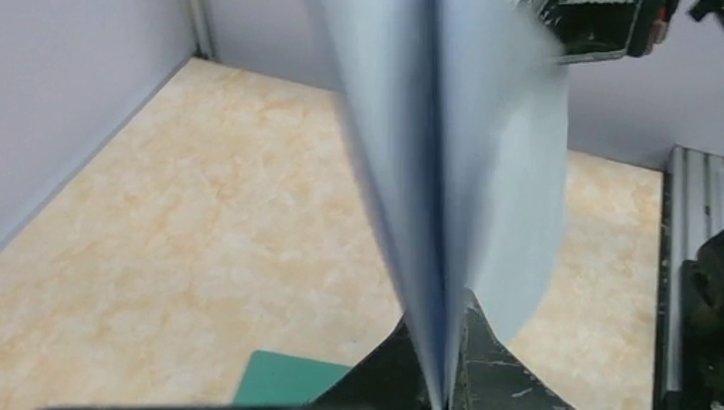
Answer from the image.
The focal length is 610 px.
Which of these is closer to the viewer: the spot at (x=654, y=142) or the spot at (x=28, y=366)? Reply in plain English.

Between the spot at (x=654, y=142) and the spot at (x=28, y=366), the lens is nearest to the spot at (x=28, y=366).

Please give distance of the spot at (x=136, y=241) from the spot at (x=28, y=366). Measure in millimetres. Reply in plain English.

The Euclidean distance from the spot at (x=136, y=241) to the spot at (x=28, y=366) measures 167mm.

Of the spot at (x=64, y=376) and the spot at (x=94, y=241), which has the smaller depth? Reply in plain English.

In the comparison between the spot at (x=64, y=376) and the spot at (x=94, y=241), the closer to the camera is the spot at (x=64, y=376).

between the spot at (x=71, y=365) and the spot at (x=136, y=241) which is further from camera
Reply in plain English.

In terms of distance to the camera, between the spot at (x=71, y=365) and the spot at (x=136, y=241) the larger belongs to the spot at (x=136, y=241).

What is the Euclidean distance between the spot at (x=352, y=249) and the spot at (x=71, y=365), in millimetres? Reply in plain English.

The real-world distance between the spot at (x=352, y=249) and the spot at (x=71, y=365) is approximately 299mm.

Tell me the distance between the camera and the spot at (x=352, y=249). Measure in millimetres. Reply in plain English.

From the lens, the spot at (x=352, y=249) is about 709mm away.

How far is the spot at (x=654, y=142) from the spot at (x=94, y=241), in millimetres? Reply in plain English.

The distance of the spot at (x=654, y=142) from the spot at (x=94, y=241) is about 737mm.

